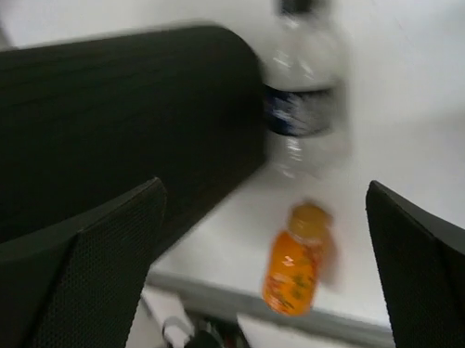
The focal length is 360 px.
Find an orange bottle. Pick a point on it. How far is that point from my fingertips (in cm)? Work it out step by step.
Where the fingertips would meet: pixel (265, 185), depth ≈ 14.9 cm
Orange bottle: pixel (300, 246), depth ≈ 37.6 cm
Forward = object depth - fingertip depth = 37.6 - 14.9 = 22.7 cm
Right of the fingertips ≈ 2.7 cm
Down from the fingertips ≈ 8.8 cm
Total distance = √(forward² + right² + down²) = √(22.7² + 2.7² + 8.8²) = 24.5 cm
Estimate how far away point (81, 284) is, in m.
0.088
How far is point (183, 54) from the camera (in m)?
0.291
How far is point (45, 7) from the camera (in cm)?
58.0
